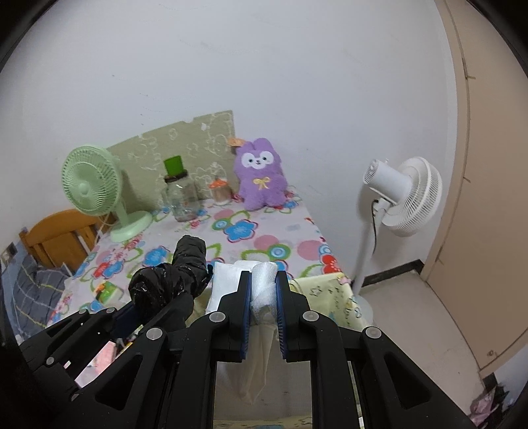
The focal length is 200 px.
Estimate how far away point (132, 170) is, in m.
0.601
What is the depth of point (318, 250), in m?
0.394
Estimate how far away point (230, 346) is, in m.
0.066
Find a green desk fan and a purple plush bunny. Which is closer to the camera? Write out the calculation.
Green desk fan: at (92, 179), depth ≈ 38.1 cm
Purple plush bunny: at (257, 169), depth ≈ 54.5 cm
Depths: 38.1 < 54.5
Closer to the camera: green desk fan
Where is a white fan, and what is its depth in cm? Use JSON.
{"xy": [409, 191], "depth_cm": 51.9}
